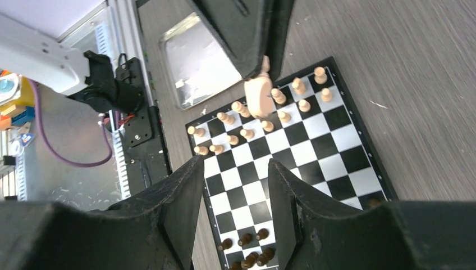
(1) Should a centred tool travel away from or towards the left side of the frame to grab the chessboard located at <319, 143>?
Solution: away from
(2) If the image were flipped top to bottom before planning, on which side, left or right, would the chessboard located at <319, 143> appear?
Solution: right
